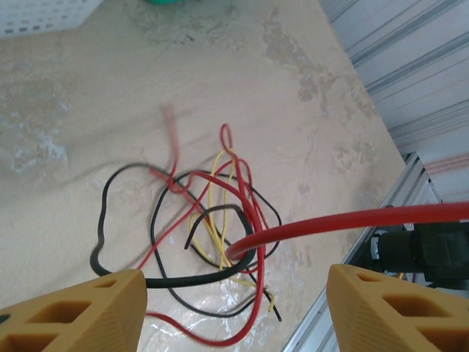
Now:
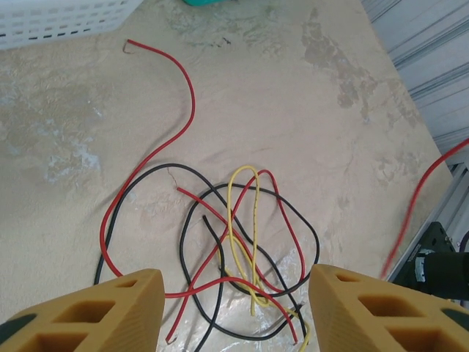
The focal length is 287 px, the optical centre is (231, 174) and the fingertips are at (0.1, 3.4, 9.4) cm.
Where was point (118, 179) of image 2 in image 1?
[85, 169]
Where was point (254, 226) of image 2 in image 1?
[224, 213]
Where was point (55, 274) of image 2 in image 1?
[24, 260]
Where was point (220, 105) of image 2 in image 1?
[185, 98]
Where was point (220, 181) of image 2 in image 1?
[186, 170]
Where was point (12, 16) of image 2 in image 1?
out of view
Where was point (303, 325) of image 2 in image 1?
[270, 300]
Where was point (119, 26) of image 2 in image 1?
[82, 22]
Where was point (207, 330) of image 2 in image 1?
[175, 307]
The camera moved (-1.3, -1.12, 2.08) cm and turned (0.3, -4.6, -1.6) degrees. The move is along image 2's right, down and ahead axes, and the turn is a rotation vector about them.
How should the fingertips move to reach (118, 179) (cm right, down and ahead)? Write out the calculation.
Same point in image 1: (85, 169)
Lens distortion: small
Corrected for the turn = (85, 169) rotated by (-0.3, 4.6, 1.6) degrees = (113, 167)
Parallax in y = 167 - 179 = -12 px
Pixels from centre = 167 - 174 = -7 px
Depth = (focal length · move down - pixels from centre · move ahead) / parallax = (287 · (-1.12) - (-7) · 2.08) / (-12) = (-321.44 - (-14.56)) / (-12) = -306.88 / (-12) = 25.6 cm
Right of the camera = (x - centre x) · depth / focal length = (118 - 231) · 25.6 / 287 = -10.1 cm
Down from the camera = (y - centre y) · depth / focal length = (179 - 174) · 25.6 / 287 = 0.4 cm
From the fingertips = (right, down, depth) - fingertips = (-10.1, 0.4, 25.6) - (0.1, 3.4, 9.4) = (-10.2, -3.0, 16.2) cm
Between the fingers? no
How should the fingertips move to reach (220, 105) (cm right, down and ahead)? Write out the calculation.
Same point in image 1: (185, 98)
Lens distortion: small
Corrected for the turn = (185, 98) rotated by (-0.3, 4.6, 1.6) degrees = (211, 99)
Parallax in x = 211 - 220 = -9 px, too small to triangulate
Estimated depth ≈ 31.9 cm
Right of the camera = (x - centre x) · depth / focal length = (220 - 231) · 31.9 / 287 = -1.2 cm
Down from the camera = (y - centre y) · depth / focal length = (105 - 174) · 31.9 / 287 = -7.7 cm
From the fingertips = (right, down, depth) - fingertips = (-1.2, -7.7, 31.9) - (0.1, 3.4, 9.4) = (-1.3, -11.1, 22.5) cm
Between the fingers? no
